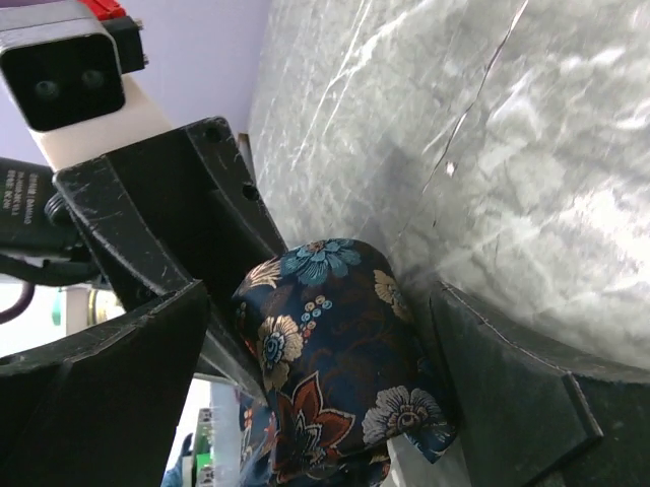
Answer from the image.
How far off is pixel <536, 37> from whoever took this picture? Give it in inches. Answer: 5.0 in
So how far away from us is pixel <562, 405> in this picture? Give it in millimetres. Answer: 64 mm
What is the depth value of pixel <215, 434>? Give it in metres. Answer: 0.783 m
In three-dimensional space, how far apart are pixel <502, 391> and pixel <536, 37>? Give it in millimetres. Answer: 109 mm
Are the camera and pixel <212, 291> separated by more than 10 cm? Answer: yes
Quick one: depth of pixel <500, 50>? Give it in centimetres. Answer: 14.0 cm
